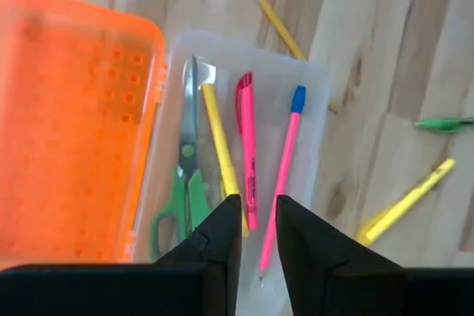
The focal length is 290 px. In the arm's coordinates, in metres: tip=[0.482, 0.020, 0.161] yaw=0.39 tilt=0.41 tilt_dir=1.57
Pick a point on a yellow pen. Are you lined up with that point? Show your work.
Yellow pen: pixel (216, 132)
Going straight down, the gripper lands at: (222, 187)
Gap right in the image: about -0.007 m
Gap up in the image: about 0.047 m
Image right, in the arm's axes = (cos(yaw), sin(yaw)) = (cos(0.39), sin(0.39)) = (0.925, 0.380)
Image up, in the arm's axes = (-sin(yaw), cos(yaw)) = (-0.380, 0.925)
Move = gap right * image right + gap up * image up = -0.007 * (0.925, 0.380) + 0.047 * (-0.380, 0.925) = (-0.024, 0.041) m
New position = tip + move = (0.482, 0.020) + (-0.024, 0.041) = (0.458, 0.061) m
Length of the move = sqrt((-0.024)^2 + 0.041^2) = 0.048 m
Lined up (within 0.02 m)? 0.048 >= 0.02, so no
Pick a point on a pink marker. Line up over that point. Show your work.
Pink marker: pixel (246, 132)
Going straight down, the gripper lands at: (222, 187)
Gap right in the image: about 0.019 m
Gap up in the image: about 0.047 m
Image right, in the arm's axes = (cos(yaw), sin(yaw)) = (cos(0.39), sin(0.39)) = (0.925, 0.380)
Image up, in the arm's axes = (-sin(yaw), cos(yaw)) = (-0.380, 0.925)
Move = gap right * image right + gap up * image up = 0.019 * (0.925, 0.380) + 0.047 * (-0.380, 0.925) = (0.000, 0.051) m
New position = tip + move = (0.482, 0.020) + (0.000, 0.051) = (0.482, 0.071) m
Length of the move = sqrt(0.000^2 + 0.051^2) = 0.051 m
Lined up already (within 0.02 m)? 0.051 >= 0.02, so no
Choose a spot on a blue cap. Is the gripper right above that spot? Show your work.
Blue cap: pixel (298, 99)
Going straight down, the gripper lands at: (222, 187)
Gap right in the image: about 0.067 m
Gap up in the image: about 0.077 m
Image right, in the arm's axes = (cos(yaw), sin(yaw)) = (cos(0.39), sin(0.39)) = (0.925, 0.380)
Image up, in the arm's axes = (-sin(yaw), cos(yaw)) = (-0.380, 0.925)
Move = gap right * image right + gap up * image up = 0.067 * (0.925, 0.380) + 0.077 * (-0.380, 0.925) = (0.033, 0.097) m
New position = tip + move = (0.482, 0.020) + (0.033, 0.097) = (0.515, 0.117) m
Length of the move = sqrt(0.033^2 + 0.097^2) = 0.102 m
Lined up (within 0.02 m)? 0.102 >= 0.02, so no
